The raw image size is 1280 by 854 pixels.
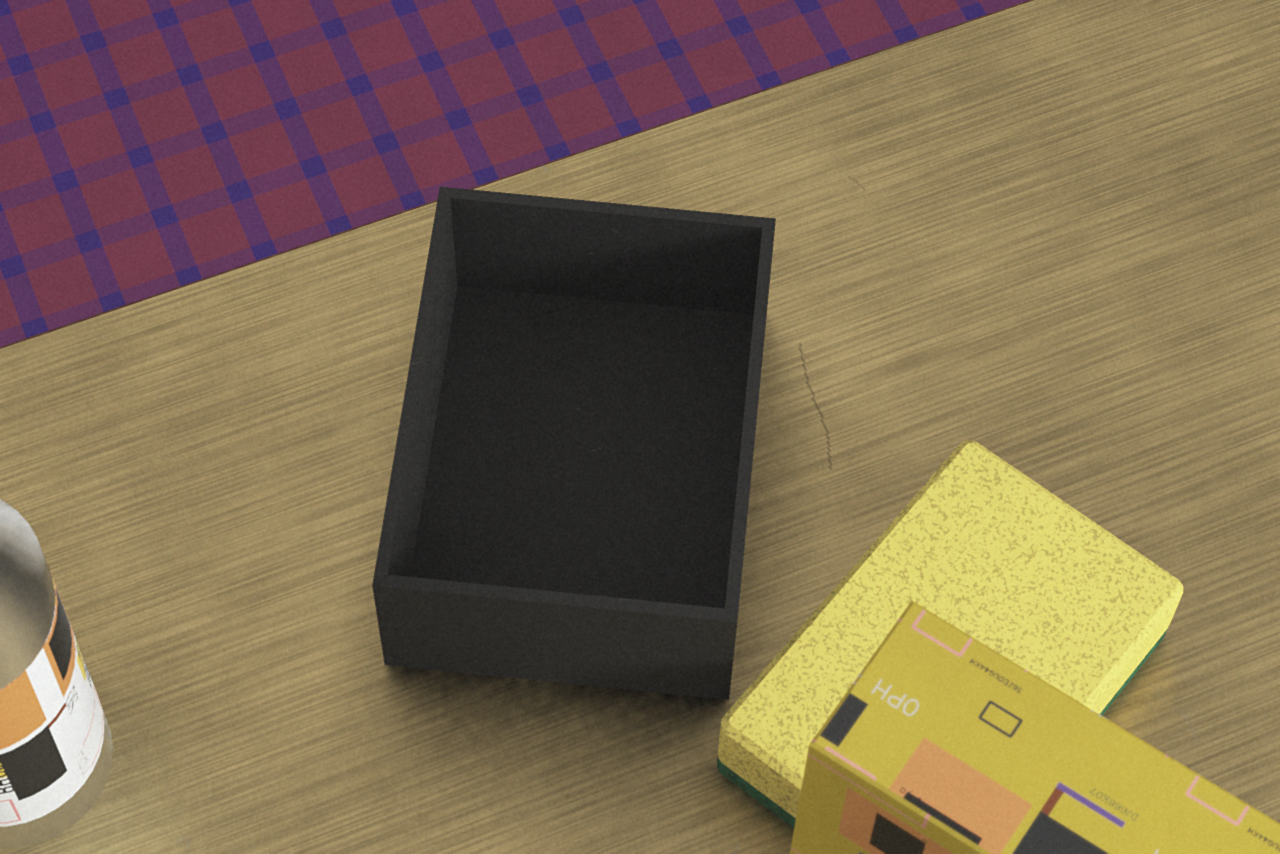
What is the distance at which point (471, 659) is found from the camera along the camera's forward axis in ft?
2.347

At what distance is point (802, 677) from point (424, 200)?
1.259 meters

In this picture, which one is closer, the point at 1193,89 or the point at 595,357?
the point at 595,357

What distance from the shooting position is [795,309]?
2.561 feet

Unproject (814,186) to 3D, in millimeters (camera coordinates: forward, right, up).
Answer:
(801, 51, 70)

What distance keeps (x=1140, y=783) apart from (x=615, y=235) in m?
0.265

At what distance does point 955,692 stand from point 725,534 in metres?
0.200

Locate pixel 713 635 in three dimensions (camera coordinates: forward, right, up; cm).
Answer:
(68.8, 1.8, -5.2)

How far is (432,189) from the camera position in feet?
6.307

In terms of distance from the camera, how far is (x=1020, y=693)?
547 millimetres

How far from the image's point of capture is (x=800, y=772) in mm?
680

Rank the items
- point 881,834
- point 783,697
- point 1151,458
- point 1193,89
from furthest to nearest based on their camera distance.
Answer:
1. point 1193,89
2. point 1151,458
3. point 783,697
4. point 881,834

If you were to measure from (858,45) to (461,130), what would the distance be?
29.4 cm

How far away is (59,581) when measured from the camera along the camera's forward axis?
735 millimetres

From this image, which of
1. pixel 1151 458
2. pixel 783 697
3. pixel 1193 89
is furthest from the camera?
pixel 1193 89

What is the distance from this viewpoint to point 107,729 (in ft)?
2.315

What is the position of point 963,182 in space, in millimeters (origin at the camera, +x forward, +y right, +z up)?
(803, 94, 71)

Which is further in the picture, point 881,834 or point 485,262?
point 485,262

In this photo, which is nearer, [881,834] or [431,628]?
[881,834]

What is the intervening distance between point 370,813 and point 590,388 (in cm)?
13.6

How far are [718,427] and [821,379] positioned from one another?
1.34 inches

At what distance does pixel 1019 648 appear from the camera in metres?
0.697

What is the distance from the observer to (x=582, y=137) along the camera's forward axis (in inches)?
76.62
